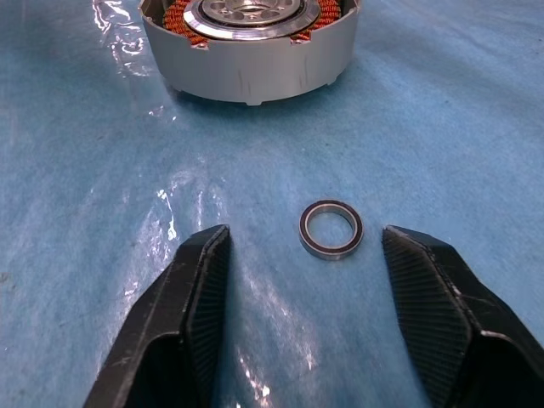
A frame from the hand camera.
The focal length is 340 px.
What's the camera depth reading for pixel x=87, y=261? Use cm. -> Looks like 11.0 cm.
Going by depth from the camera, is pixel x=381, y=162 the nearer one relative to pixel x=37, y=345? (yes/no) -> No
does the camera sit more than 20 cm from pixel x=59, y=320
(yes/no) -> No
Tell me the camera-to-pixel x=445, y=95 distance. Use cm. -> Looks like 15.6 cm.
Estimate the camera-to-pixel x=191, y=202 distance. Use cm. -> Roughly 12.3 cm.
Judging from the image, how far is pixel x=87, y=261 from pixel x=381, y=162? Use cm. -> Estimated: 11.2 cm.
